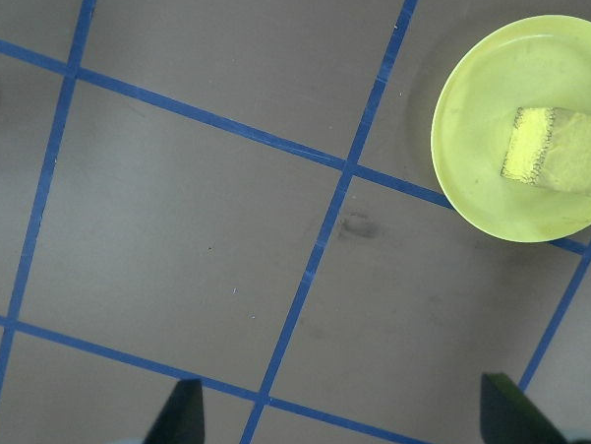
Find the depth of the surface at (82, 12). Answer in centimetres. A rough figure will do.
The surface at (82, 12) sits about 36cm away.

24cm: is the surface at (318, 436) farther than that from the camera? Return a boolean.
true

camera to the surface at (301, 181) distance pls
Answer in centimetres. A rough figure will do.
Roughly 40cm from the viewpoint.

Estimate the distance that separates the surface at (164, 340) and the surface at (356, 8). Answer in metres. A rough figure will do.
Best guess: 0.34m.

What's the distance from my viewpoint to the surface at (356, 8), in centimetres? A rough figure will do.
I'd estimate 36cm.

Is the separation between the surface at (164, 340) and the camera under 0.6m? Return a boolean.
true

